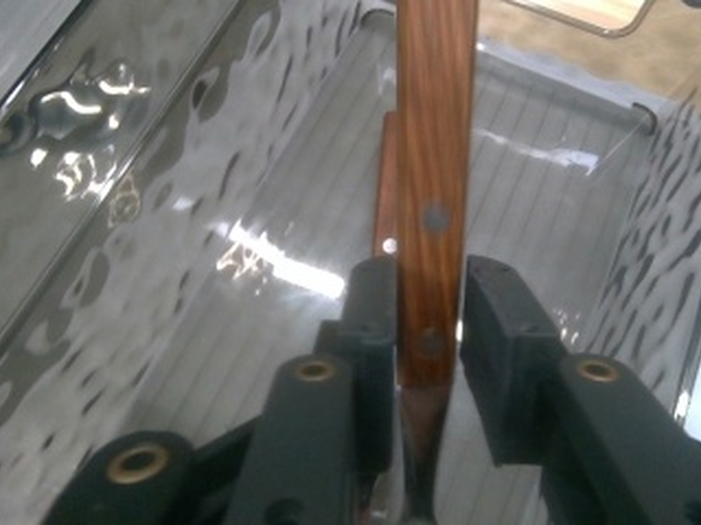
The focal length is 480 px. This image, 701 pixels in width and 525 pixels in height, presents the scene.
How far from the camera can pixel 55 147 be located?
15.7 centimetres

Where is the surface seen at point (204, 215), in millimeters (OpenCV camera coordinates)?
(-52, -17, 176)

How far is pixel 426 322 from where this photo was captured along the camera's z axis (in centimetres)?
8.0

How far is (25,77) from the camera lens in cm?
13.9

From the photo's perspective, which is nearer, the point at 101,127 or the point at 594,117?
the point at 101,127

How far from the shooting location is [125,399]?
18.0 centimetres

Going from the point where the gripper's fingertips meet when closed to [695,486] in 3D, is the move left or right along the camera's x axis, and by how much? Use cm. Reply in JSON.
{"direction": "right", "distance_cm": 1.8}

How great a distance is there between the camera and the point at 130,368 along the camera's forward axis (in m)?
0.175

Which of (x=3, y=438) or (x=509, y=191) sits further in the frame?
(x=509, y=191)

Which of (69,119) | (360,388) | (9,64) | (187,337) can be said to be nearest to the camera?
(360,388)

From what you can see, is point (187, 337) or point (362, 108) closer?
point (187, 337)

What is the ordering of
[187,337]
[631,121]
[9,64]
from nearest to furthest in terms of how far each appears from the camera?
1. [187,337]
2. [631,121]
3. [9,64]

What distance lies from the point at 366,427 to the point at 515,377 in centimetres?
2.4

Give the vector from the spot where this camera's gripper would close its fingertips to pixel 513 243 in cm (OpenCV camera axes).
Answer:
(5.2, -1.5, 8.8)

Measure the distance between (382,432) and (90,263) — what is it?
9.9 cm

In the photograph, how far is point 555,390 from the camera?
6.6 centimetres

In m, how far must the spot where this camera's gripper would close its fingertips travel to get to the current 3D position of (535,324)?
0.043

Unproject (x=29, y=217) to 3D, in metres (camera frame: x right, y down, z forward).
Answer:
(-0.101, -0.014, 0.159)

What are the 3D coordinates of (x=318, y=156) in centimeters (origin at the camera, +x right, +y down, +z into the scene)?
(-1.4, -4.7, 21.4)

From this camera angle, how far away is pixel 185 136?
0.146 m

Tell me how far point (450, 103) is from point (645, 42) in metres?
0.165

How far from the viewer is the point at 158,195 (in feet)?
0.482

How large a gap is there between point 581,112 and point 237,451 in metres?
0.218

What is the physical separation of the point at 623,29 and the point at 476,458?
0.180 meters

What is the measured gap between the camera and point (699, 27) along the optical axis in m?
0.167

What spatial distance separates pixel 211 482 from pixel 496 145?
0.629 ft

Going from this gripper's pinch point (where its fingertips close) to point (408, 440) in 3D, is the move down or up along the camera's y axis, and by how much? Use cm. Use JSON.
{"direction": "down", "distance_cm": 2.6}
